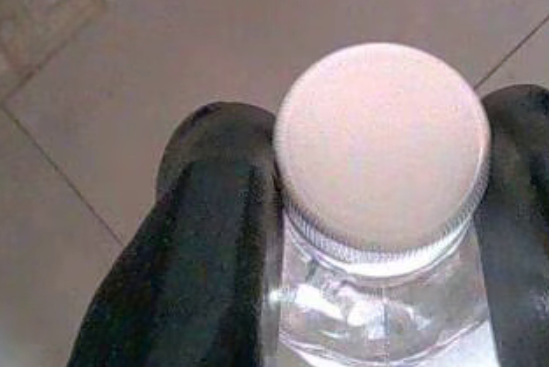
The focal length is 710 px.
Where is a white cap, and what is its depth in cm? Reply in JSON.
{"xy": [383, 130], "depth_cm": 8.6}
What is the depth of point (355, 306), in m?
0.107
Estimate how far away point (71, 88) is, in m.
0.758
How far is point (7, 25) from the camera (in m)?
0.772
